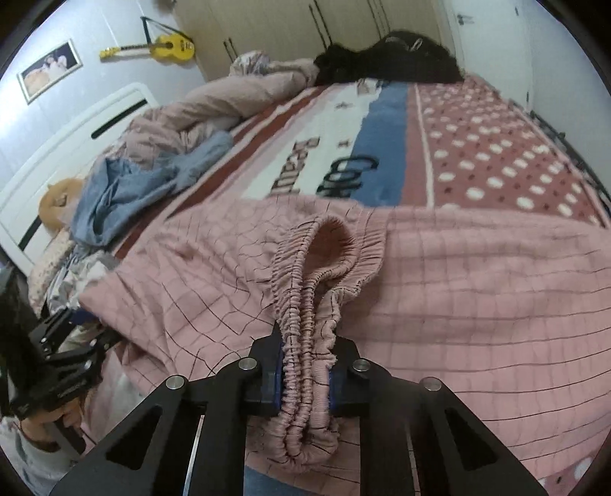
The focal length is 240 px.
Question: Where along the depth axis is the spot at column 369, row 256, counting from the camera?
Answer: Depth: 13.0 cm.

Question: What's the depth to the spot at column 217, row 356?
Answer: Close to 12.4 cm.

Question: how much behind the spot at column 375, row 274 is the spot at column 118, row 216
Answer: Around 28.2 cm deeper.

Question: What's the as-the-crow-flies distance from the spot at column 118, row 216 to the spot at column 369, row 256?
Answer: I get 53.2 cm.

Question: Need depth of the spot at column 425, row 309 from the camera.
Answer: The camera is 12.2 cm from the spot at column 425, row 309.

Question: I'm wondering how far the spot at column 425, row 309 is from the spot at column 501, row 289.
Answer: Best guess: 5.5 cm.

